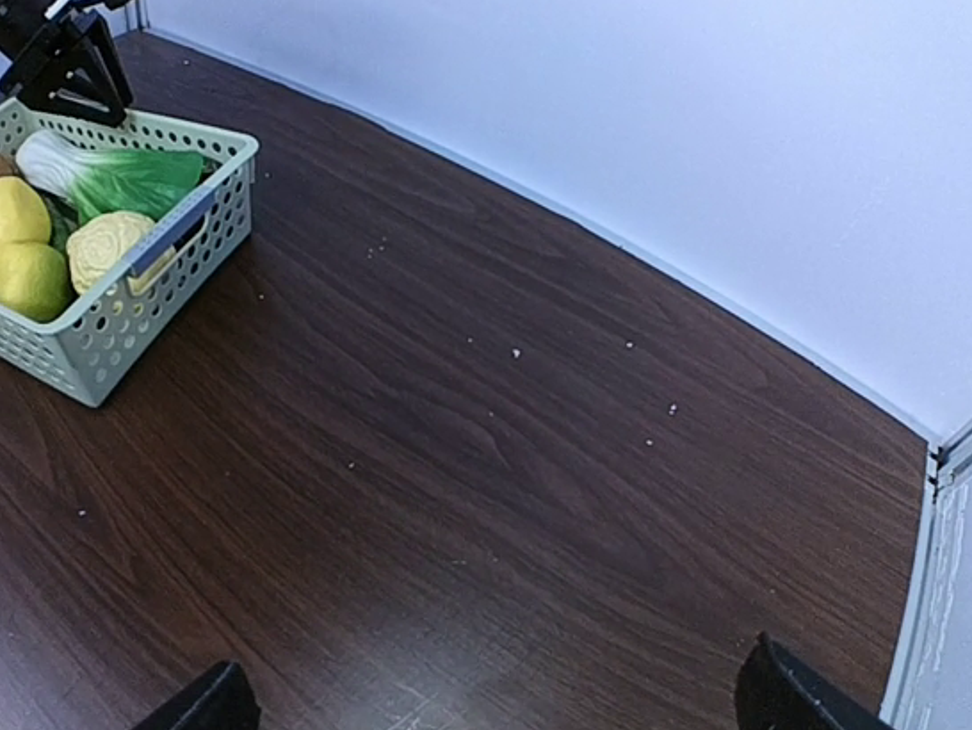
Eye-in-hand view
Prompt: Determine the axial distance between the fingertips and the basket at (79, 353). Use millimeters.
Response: 200 mm.

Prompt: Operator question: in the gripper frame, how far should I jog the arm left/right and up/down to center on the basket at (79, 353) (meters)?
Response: 0.231 m left, 0.020 m down.

